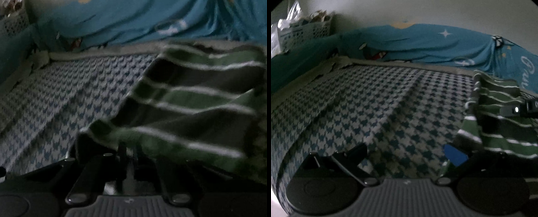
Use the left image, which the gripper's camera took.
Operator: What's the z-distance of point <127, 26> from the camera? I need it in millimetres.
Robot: around 382 millimetres
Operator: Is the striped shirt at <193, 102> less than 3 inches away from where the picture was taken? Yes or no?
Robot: no
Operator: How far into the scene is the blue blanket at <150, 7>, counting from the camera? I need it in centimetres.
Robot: around 32.8 centimetres
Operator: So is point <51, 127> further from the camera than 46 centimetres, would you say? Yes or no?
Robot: no
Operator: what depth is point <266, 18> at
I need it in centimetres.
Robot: around 20.5 centimetres
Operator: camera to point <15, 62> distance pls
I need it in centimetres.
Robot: around 54.9 centimetres
